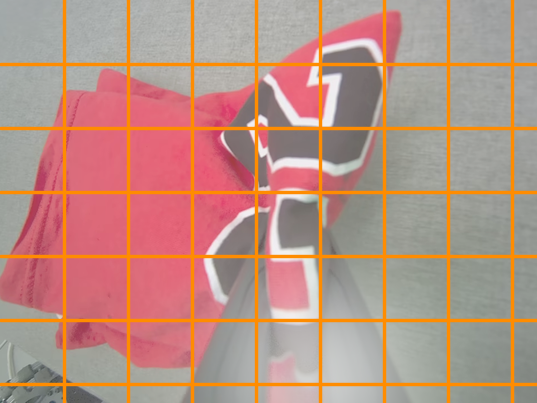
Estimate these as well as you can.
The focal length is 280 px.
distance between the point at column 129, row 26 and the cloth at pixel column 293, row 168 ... 24.5 cm.
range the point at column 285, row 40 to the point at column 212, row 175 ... 11.1 cm.
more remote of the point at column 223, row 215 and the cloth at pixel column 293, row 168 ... The point at column 223, row 215.
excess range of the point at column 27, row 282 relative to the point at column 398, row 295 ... 2.9 cm.
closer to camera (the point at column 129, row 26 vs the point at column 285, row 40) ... The point at column 285, row 40.
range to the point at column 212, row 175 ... 11.7 cm.
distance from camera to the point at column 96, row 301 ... 14.0 cm.
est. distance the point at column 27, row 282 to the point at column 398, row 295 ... 19.6 cm.
